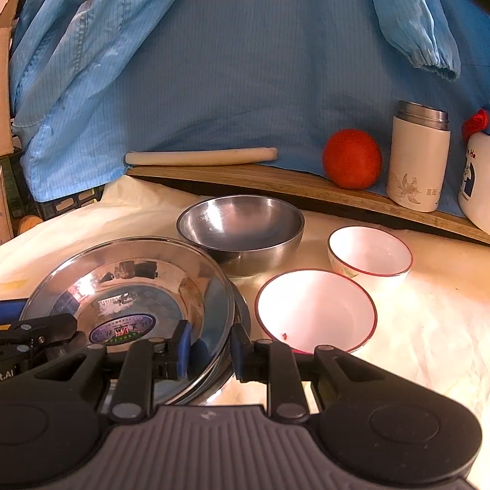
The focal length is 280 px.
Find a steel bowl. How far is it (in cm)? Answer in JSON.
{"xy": [242, 226], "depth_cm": 30.1}
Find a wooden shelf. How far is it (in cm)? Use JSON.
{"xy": [281, 181], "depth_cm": 31.3}
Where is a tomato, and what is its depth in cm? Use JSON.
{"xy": [351, 158], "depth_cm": 25.6}
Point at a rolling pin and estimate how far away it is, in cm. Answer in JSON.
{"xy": [200, 156], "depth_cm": 37.2}
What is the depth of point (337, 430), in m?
0.047
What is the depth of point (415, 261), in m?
0.255
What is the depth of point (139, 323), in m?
0.178
